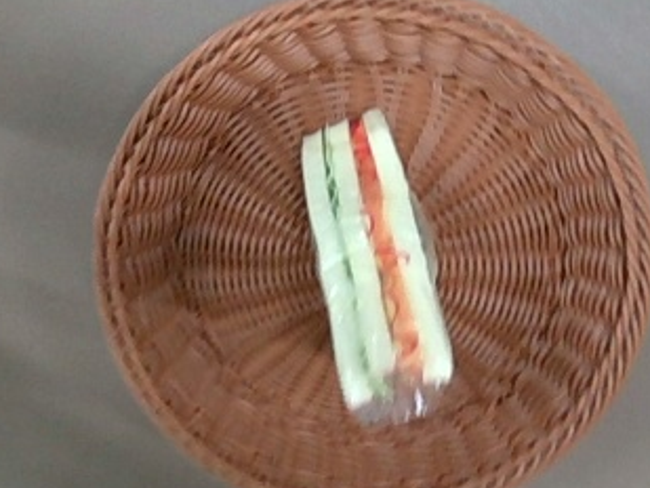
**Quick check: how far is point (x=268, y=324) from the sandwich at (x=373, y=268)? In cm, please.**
Around 12 cm, point to point.

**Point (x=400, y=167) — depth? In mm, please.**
About 407 mm.

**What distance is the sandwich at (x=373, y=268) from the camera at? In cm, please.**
38 cm.

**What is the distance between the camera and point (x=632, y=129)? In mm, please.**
That's 453 mm.

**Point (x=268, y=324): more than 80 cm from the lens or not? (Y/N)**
N.

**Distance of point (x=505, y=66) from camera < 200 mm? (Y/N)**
N.

